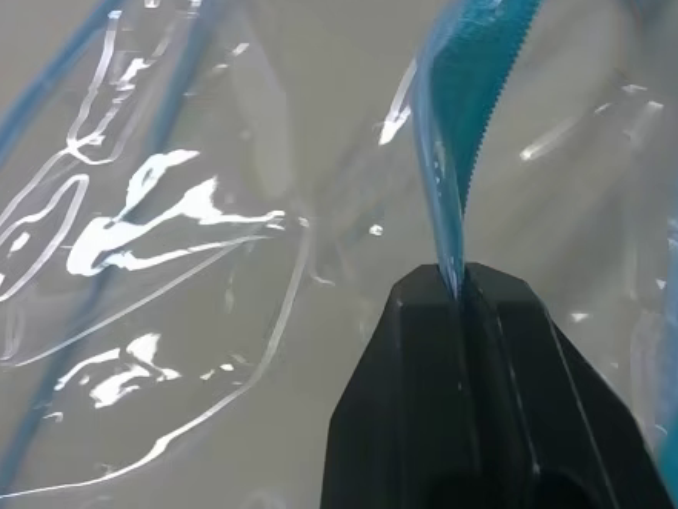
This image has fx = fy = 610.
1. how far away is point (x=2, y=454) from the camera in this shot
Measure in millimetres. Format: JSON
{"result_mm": 175}
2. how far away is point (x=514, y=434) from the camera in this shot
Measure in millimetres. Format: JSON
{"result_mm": 60}
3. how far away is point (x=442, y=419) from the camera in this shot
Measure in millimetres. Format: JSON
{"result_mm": 60}
